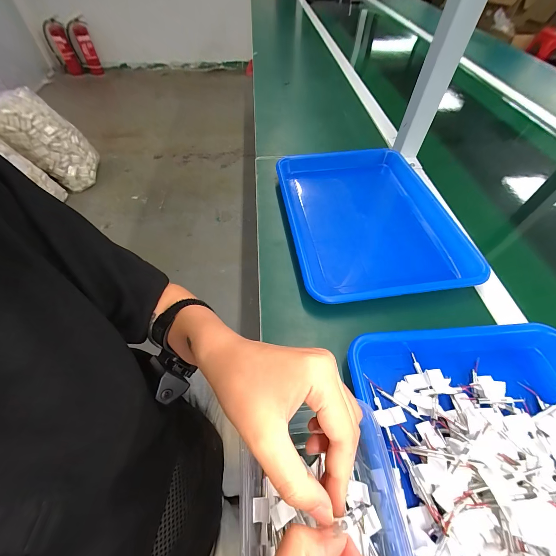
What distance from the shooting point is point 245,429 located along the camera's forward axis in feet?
0.493

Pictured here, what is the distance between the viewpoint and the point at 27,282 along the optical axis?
0.532ft

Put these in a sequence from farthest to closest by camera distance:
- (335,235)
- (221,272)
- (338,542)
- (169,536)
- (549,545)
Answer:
(221,272), (335,235), (169,536), (549,545), (338,542)

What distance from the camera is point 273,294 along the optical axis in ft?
1.203

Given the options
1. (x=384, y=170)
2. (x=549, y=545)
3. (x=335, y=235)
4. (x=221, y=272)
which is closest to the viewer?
(x=549, y=545)

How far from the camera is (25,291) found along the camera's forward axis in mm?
162

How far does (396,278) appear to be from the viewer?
37.0cm

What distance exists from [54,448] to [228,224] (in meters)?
1.309

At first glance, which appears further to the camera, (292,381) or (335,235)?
(335,235)

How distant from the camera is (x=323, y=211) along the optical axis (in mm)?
448

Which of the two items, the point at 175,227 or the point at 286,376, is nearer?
the point at 286,376

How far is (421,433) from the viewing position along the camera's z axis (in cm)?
24.5

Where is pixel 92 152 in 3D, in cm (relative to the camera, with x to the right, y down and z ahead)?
(-116.1, -78.6, 162.6)

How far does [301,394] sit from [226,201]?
1534 millimetres

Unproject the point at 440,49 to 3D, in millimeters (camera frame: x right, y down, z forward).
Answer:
(266, -374, 425)

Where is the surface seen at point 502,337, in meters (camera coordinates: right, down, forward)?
(0.258, 0.068, 0.299)

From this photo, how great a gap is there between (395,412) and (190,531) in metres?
0.248

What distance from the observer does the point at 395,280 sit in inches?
14.56

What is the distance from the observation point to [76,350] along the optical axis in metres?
0.187

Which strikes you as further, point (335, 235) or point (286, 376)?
point (335, 235)

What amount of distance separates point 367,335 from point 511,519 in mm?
169

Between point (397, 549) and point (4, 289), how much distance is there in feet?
1.061

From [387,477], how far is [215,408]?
0.255m
